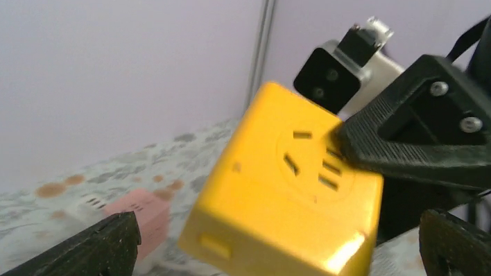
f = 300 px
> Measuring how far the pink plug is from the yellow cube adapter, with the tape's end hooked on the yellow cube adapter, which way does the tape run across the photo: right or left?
Left.
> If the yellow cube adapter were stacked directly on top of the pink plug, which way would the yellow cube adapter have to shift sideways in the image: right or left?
Left.
